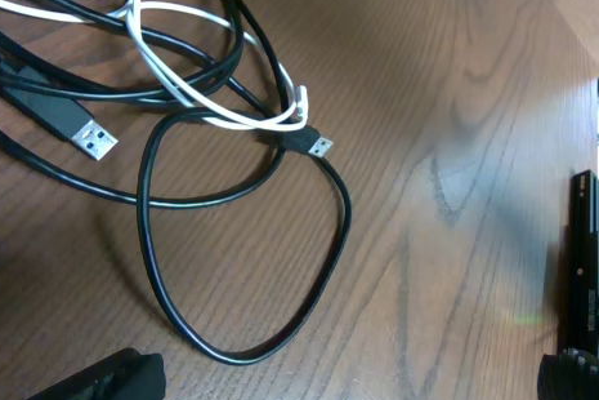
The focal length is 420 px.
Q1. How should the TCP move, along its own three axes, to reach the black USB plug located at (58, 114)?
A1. 117 mm left; 40 mm up; 96 mm forward

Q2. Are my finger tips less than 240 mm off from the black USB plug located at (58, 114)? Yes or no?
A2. Yes

